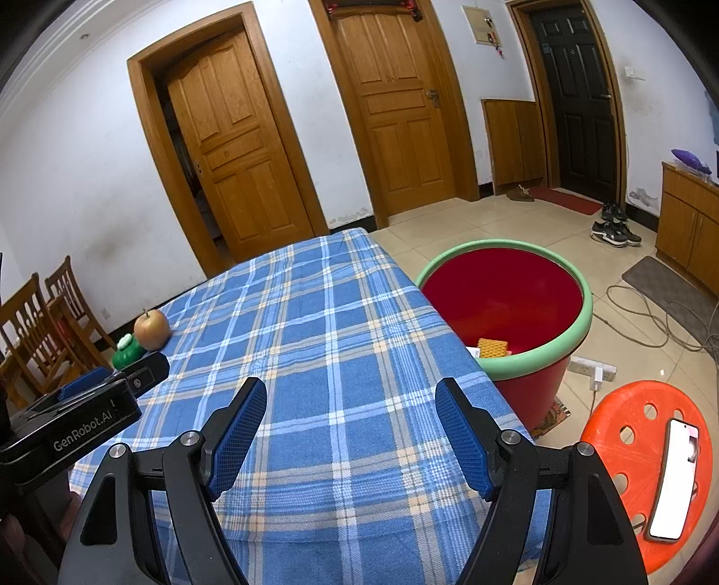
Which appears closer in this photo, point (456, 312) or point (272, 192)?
point (456, 312)

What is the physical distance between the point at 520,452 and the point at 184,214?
209.4 cm

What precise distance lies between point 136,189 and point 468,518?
222.9cm

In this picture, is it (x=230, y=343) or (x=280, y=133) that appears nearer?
(x=230, y=343)

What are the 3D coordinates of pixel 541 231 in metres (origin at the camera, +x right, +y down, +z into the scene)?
(1.196, -0.481, 1.427)

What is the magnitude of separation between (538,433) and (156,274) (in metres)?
2.332

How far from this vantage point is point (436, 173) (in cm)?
213.5

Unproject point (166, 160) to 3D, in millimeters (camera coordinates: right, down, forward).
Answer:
(-1259, -993, 1368)

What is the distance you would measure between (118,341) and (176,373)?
2486 millimetres

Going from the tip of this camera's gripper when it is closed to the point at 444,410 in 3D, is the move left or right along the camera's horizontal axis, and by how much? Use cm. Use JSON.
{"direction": "right", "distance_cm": 3.6}

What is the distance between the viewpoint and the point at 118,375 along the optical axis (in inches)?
3.98

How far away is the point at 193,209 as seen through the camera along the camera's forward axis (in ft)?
5.659

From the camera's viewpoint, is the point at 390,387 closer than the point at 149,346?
Yes

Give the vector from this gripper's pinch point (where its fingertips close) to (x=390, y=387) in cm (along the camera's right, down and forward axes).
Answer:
(3.0, 3.0, 9.6)

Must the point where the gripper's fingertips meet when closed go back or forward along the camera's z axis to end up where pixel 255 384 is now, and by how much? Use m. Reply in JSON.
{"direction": "back", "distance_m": 0.021}

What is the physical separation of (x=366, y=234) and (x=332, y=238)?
2.54 inches

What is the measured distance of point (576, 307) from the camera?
0.264 metres

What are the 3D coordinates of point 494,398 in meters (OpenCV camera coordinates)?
(0.107, 0.069, 0.184)

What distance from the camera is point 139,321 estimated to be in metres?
0.365

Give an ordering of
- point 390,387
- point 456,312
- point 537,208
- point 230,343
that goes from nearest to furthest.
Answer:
point 390,387 → point 230,343 → point 456,312 → point 537,208

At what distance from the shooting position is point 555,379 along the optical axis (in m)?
0.266

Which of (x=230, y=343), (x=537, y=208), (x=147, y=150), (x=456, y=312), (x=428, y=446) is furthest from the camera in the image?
(x=537, y=208)

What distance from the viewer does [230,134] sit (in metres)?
1.664

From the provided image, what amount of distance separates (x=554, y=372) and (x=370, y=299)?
24.3cm

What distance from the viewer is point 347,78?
4.592ft

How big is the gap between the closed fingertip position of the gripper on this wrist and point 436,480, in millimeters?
94

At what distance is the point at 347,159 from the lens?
171.9 cm
